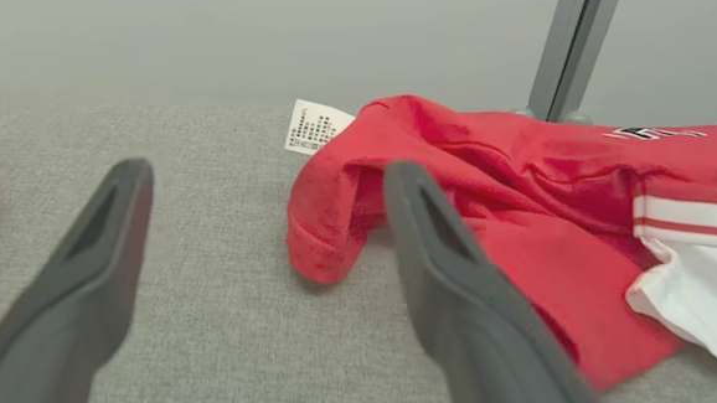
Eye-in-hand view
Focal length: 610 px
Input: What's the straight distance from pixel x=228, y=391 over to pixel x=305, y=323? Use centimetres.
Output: 4
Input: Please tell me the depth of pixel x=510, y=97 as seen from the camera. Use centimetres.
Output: 74
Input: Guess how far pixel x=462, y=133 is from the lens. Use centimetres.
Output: 30
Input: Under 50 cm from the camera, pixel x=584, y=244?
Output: yep
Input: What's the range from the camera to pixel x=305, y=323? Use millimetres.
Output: 251
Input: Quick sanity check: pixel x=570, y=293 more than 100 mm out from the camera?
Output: yep
